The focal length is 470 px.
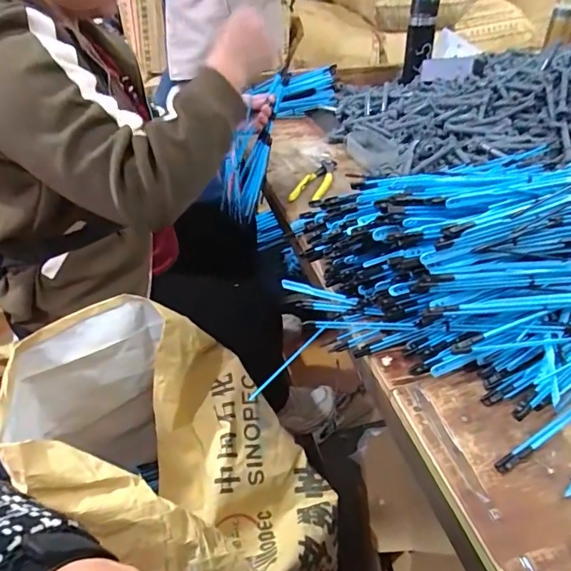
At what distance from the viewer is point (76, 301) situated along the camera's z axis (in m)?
0.733

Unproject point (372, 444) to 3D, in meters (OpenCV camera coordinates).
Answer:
(0.183, 0.335, 0.996)

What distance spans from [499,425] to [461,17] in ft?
8.229

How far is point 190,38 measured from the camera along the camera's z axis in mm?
1781

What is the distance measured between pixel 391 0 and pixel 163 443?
2240mm

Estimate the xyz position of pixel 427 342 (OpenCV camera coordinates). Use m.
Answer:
(0.143, 0.057, 0.474)

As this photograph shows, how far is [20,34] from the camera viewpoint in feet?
1.791

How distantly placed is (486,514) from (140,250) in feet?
2.010

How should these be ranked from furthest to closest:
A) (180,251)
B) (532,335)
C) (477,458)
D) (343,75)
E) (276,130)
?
(343,75) > (276,130) > (180,251) > (532,335) > (477,458)

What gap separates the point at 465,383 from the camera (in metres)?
0.459

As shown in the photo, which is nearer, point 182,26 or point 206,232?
point 206,232

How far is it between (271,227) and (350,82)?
0.474m

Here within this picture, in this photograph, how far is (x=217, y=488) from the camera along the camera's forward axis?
2.338ft

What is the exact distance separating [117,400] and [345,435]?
76.4 cm

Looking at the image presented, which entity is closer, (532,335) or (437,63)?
(532,335)

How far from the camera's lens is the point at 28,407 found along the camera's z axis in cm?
65.6

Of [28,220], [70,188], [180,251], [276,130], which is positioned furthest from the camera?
[276,130]

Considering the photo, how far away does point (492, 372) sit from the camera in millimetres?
454

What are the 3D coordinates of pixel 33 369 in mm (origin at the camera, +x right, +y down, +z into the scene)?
(-338, 112, 632)

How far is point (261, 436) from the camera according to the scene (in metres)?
0.777

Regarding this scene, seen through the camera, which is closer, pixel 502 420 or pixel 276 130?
pixel 502 420

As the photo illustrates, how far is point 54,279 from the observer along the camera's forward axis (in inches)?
28.19

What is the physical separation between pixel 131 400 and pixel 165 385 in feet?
0.319
